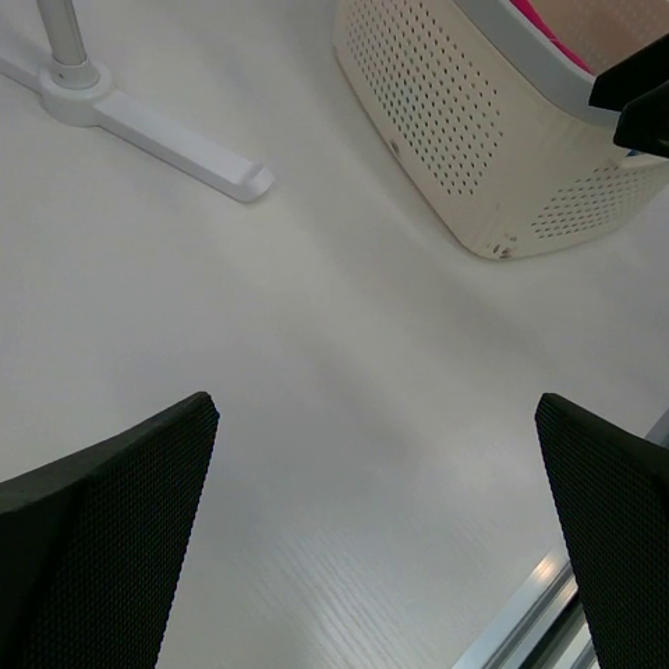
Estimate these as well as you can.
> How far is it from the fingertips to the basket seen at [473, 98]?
Something like 33.1 centimetres.
